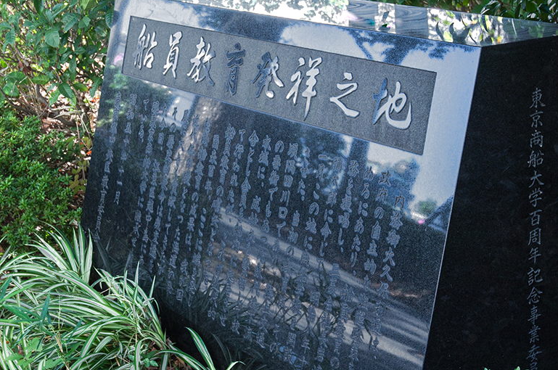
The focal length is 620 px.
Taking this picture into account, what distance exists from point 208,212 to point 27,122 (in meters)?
1.94

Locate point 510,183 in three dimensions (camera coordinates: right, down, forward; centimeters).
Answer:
(76, 0, 199)

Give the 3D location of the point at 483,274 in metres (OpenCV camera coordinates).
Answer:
(0.68, 0.30, 2.01)

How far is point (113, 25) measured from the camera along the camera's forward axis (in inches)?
138

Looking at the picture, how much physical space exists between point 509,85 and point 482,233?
1.58ft

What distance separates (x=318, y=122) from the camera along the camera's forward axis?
91.8 inches

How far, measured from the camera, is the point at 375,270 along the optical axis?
214cm

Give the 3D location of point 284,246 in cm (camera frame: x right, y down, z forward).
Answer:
(2, 24, 246)

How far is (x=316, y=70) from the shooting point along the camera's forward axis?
2353 millimetres

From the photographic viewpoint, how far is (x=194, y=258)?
9.55ft

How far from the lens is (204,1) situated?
3155mm

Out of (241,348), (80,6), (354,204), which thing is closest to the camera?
(354,204)

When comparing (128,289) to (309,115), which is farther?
(128,289)

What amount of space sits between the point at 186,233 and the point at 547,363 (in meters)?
1.66

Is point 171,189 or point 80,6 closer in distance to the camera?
point 171,189

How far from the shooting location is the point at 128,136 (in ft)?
11.0

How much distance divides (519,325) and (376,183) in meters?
0.71

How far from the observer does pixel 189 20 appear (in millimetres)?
2987

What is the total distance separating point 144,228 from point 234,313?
2.63 feet

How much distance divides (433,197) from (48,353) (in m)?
1.72

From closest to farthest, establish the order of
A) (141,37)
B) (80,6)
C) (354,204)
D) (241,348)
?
(354,204) < (241,348) < (141,37) < (80,6)

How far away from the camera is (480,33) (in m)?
2.26

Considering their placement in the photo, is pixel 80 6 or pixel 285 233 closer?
pixel 285 233
